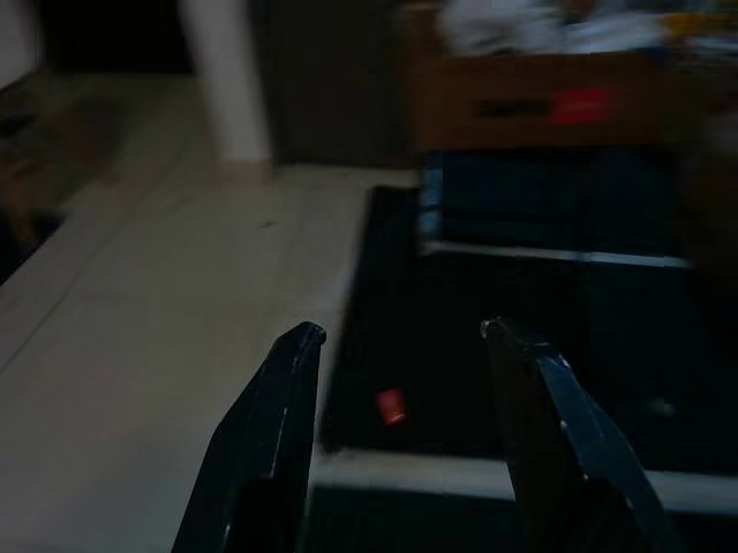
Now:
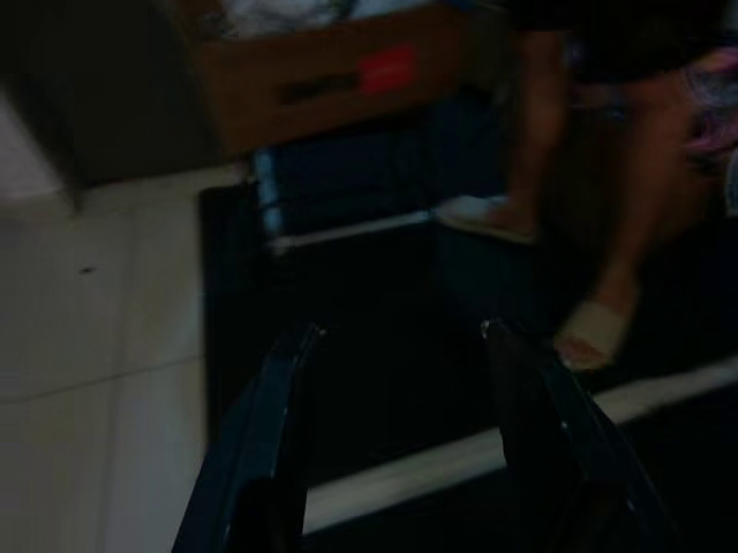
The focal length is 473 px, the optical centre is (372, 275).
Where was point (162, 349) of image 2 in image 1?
[308, 304]
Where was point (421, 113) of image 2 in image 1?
[601, 152]
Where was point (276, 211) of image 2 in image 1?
[433, 215]
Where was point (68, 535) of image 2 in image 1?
[204, 421]
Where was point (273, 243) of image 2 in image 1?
[424, 243]
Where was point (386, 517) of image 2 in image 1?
[464, 509]
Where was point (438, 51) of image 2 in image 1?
[635, 96]
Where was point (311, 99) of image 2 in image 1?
[503, 117]
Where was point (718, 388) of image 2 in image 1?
out of view
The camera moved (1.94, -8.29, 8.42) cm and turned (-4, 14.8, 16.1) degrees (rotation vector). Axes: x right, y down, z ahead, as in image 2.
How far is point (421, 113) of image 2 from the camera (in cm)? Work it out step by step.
Match in image 1: (601, 152)
Lens distortion: small
Corrected for the turn = (601, 152) rotated by (4, -14.8, -16.1) degrees = (425, 87)
Disparity in y = 87 − 113 = -26 px
Pixels from centre = 87 − 275 = -188 px
Depth = (focal length × move down − pixels from centre × move ahead) ÷ disparity = (473 × (-8.29) − (-188) × 8.42) ÷ (-26) = (-3921.17 − (-1582.96)) ÷ (-26) = -2338.21 ÷ (-26) = 89.9 cm
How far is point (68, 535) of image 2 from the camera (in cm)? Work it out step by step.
Match in image 1: (204, 421)
Lens distortion: small
Corrected for the turn = (204, 421) rotated by (4, -14.8, -16.1) degrees = (107, 464)
Disparity in y = 464 − 535 = -71 px
Pixels from centre = 464 − 275 = 189 px
Depth = (focal length × move down − pixels from centre × move ahead) ÷ disparity = (473 × (-8.29) − 189 × 8.42) ÷ (-71) = (-3921.17 − 1591.38) ÷ (-71) = -5512.55 ÷ (-71) = 77.6 cm
